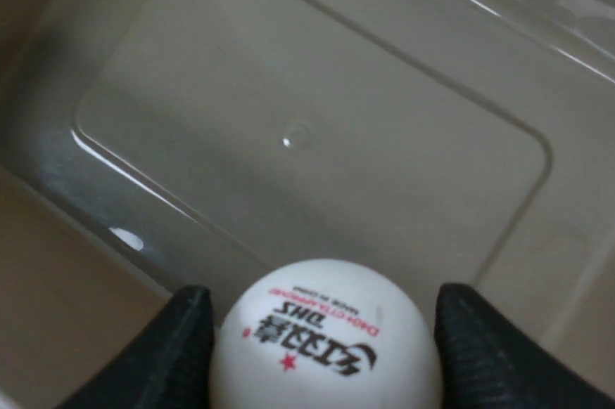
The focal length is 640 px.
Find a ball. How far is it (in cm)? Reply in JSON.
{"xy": [324, 343], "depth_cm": 9.3}
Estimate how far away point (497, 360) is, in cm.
8.7
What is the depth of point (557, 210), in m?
0.231
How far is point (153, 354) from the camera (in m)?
0.090
